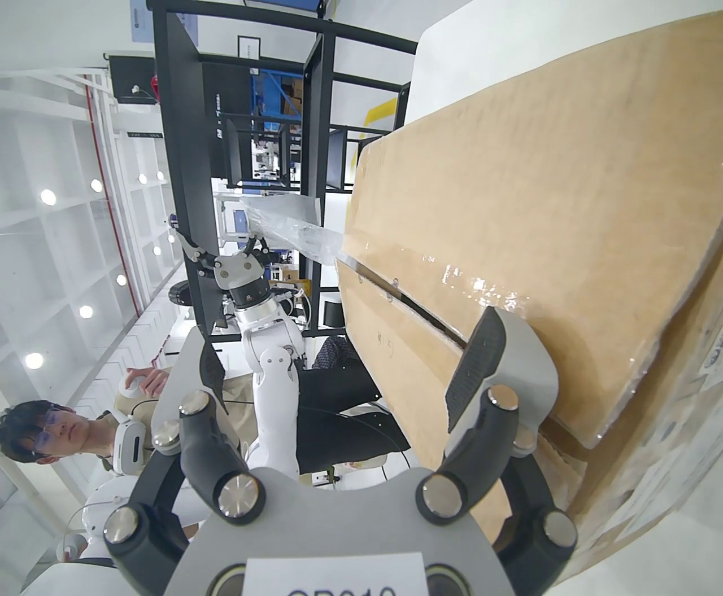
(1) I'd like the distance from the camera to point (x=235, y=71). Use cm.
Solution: 257.7 centimeters
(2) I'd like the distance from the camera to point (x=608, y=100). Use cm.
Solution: 7.9 centimeters
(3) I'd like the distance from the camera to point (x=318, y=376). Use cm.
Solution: 99.7 centimeters
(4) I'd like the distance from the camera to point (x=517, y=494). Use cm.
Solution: 7.5 centimeters
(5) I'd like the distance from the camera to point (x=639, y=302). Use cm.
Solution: 7.4 centimeters
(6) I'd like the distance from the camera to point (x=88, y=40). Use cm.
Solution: 245.8 centimeters
